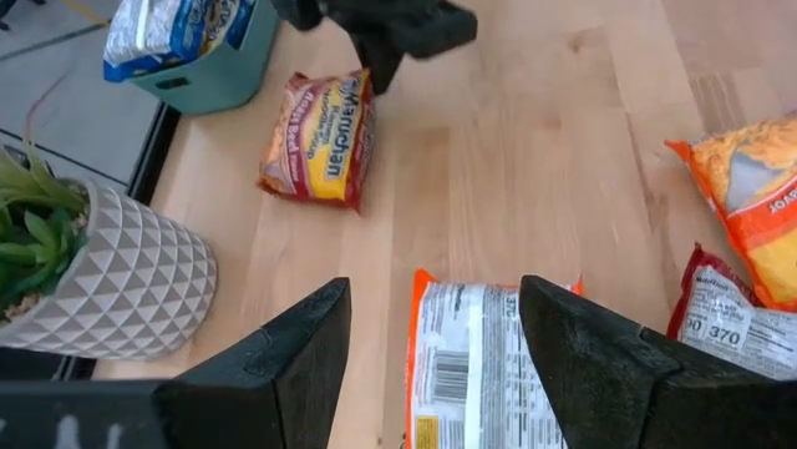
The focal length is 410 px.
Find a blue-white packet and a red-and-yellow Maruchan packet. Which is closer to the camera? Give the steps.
Blue-white packet: at (156, 35), depth ≈ 38.7 cm
Red-and-yellow Maruchan packet: at (314, 164), depth ≈ 32.8 cm
Depths: 32.8 < 38.7
Closer to the camera: red-and-yellow Maruchan packet
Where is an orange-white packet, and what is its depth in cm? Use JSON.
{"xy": [461, 311], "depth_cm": 25.6}
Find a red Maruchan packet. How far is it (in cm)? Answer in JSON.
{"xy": [724, 323], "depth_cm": 20.0}
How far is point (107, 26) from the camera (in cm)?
264.4
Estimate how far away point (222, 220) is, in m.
0.41
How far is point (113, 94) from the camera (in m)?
2.25
